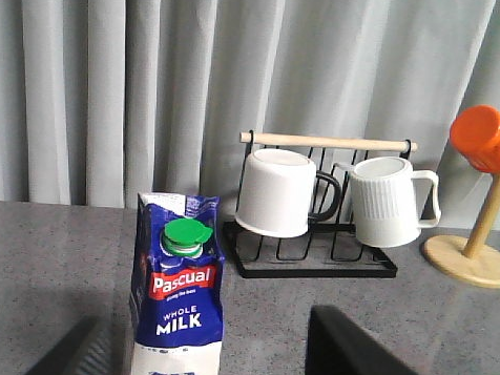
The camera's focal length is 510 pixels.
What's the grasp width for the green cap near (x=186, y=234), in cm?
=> The span of the green cap near (x=186, y=234) from edge to edge is 3.2 cm.
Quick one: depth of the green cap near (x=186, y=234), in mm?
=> Looking through the camera, the green cap near (x=186, y=234) is about 372 mm away.
